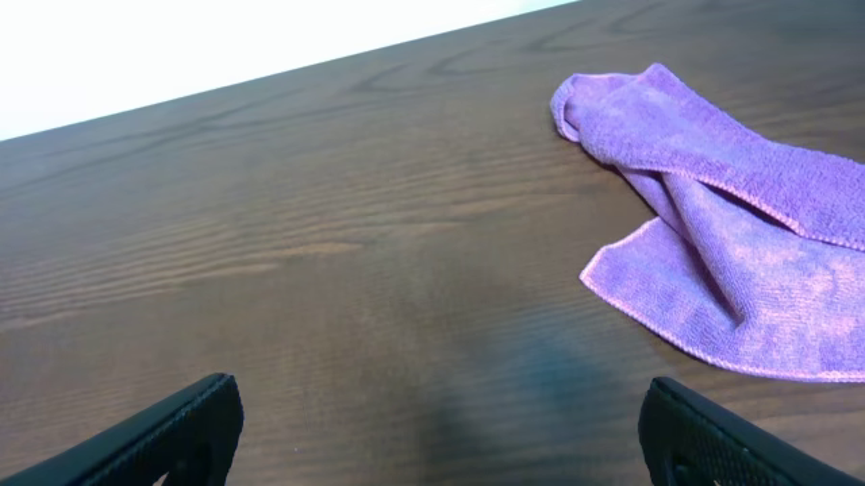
**Question:** Need to know: does aligning with the cloth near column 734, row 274 require a leftward move of the jaws?
**Answer:** No

**Question:** Please tell me the depth of the cloth as seen from the camera.
**Answer:** 21.3 cm from the camera.

